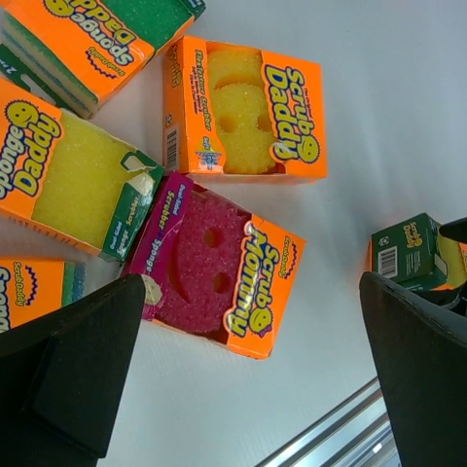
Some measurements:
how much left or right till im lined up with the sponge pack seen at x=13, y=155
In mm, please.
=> 136 millimetres to the left
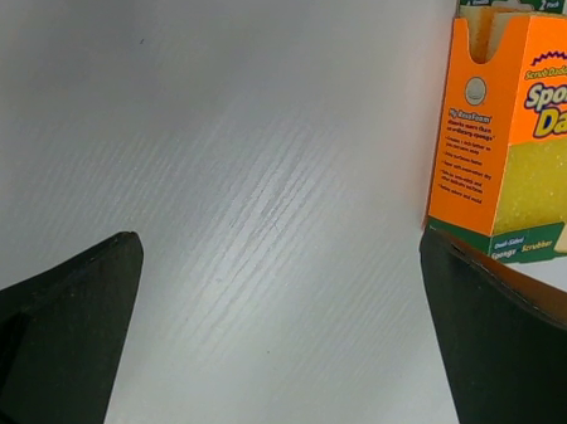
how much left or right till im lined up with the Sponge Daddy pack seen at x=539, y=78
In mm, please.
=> 113 millimetres to the right
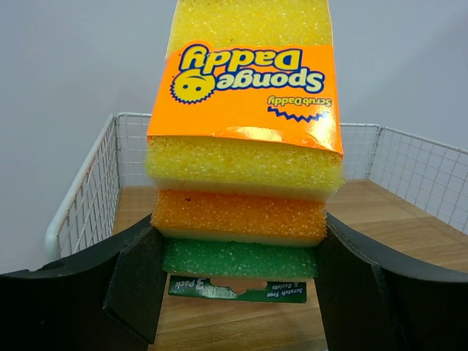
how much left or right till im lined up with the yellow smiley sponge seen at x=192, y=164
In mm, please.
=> 15 millimetres to the left
